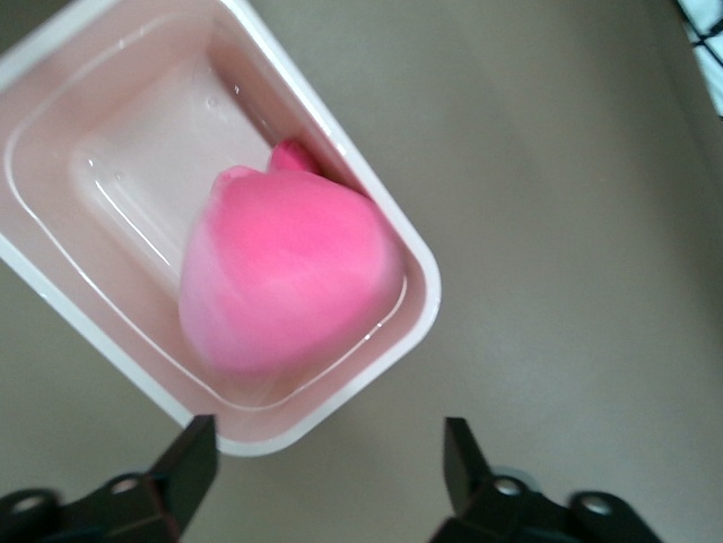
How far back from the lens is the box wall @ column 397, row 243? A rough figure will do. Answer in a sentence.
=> The box wall @ column 397, row 243 lies at roughly 34 cm from the camera.
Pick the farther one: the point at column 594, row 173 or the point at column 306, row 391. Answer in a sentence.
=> In terms of distance to the camera, between the point at column 594, row 173 and the point at column 306, row 391 the larger belongs to the point at column 594, row 173.
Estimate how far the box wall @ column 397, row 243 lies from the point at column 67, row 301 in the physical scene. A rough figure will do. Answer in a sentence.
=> The real-world distance between the point at column 67, row 301 and the box wall @ column 397, row 243 is approximately 24 cm.
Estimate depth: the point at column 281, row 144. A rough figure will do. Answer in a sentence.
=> Measured from the camera, the point at column 281, row 144 is 41 cm away.
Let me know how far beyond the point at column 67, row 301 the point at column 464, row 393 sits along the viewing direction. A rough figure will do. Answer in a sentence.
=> Seen from the camera, the point at column 464, row 393 lies further off than the point at column 67, row 301 by about 24 cm.
